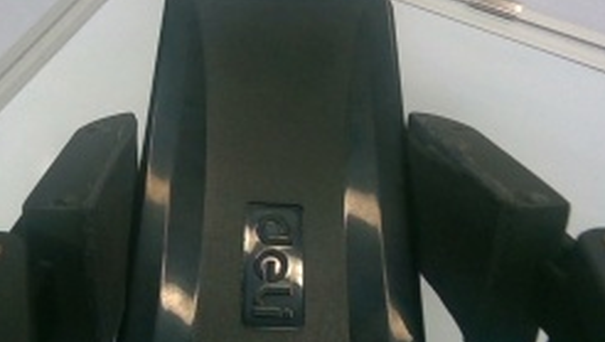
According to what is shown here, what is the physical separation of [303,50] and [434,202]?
3.5cm

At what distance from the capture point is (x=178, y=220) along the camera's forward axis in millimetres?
81

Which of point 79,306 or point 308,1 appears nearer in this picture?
point 79,306

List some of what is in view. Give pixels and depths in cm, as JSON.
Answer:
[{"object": "black board eraser", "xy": [271, 171], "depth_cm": 8.6}]

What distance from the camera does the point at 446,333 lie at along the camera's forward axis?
0.168 metres

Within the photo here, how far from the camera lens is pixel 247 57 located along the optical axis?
0.094m

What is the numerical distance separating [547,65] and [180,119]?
0.172m

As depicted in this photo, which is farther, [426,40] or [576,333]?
[426,40]

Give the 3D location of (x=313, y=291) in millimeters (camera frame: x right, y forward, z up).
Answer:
(1, 79, -17)

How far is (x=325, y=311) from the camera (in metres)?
0.078

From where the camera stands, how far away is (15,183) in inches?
7.03

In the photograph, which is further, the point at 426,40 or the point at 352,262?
the point at 426,40

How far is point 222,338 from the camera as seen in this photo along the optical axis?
0.074m

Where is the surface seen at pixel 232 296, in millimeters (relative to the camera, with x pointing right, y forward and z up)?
(-10, 77, -18)

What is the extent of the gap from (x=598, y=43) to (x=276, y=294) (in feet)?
0.636

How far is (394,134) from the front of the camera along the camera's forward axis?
0.303 feet

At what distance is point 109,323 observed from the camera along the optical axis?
0.238 ft

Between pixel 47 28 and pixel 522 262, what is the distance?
0.208 m
